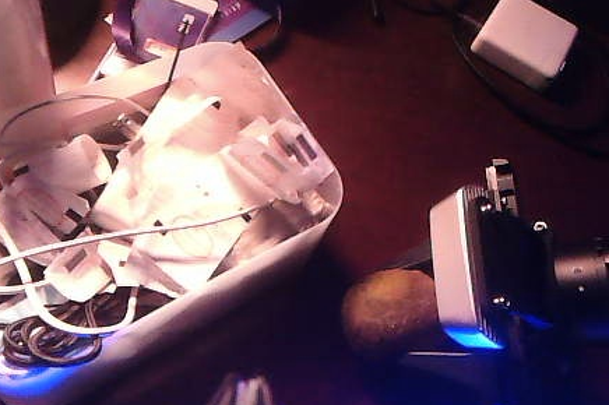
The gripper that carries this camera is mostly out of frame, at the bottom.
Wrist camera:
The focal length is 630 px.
[INFO] end effector lateral offset to the box seen at (37, 390): 12.7 centimeters to the left
[INFO] axial distance tip to the box seen at (37, 390): 15.0 centimeters
